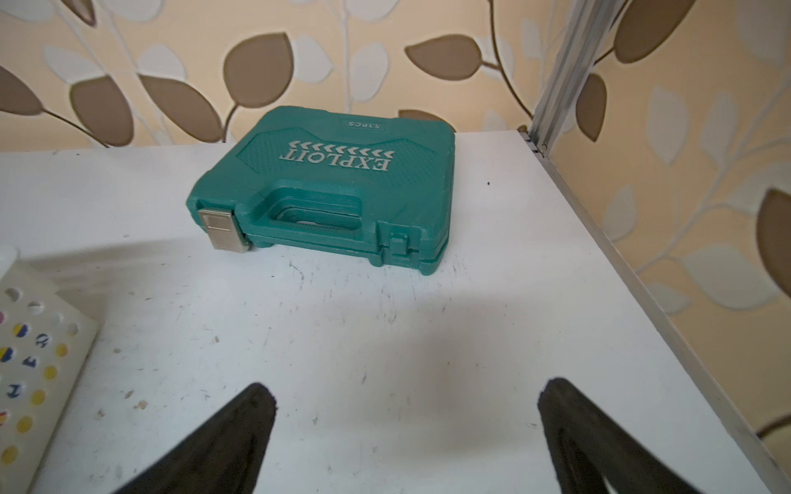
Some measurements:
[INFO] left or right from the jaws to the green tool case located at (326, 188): Left
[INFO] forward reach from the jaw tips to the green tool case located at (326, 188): 19.3 centimeters
